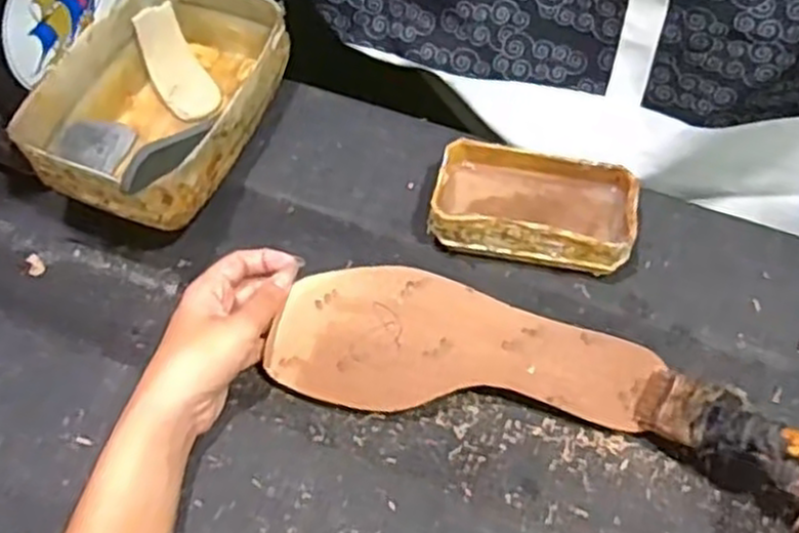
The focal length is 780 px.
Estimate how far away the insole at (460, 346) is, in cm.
47.0
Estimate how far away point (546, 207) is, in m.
0.488
